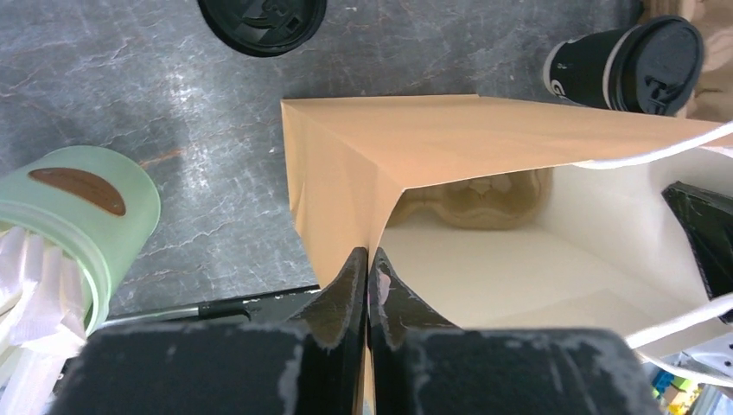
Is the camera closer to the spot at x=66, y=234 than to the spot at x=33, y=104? Yes.
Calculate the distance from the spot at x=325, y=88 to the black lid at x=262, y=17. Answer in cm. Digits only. 9.1
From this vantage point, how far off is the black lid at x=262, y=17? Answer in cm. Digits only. 28.2
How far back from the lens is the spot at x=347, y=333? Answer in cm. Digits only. 7.1
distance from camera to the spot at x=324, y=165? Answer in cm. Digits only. 21.6
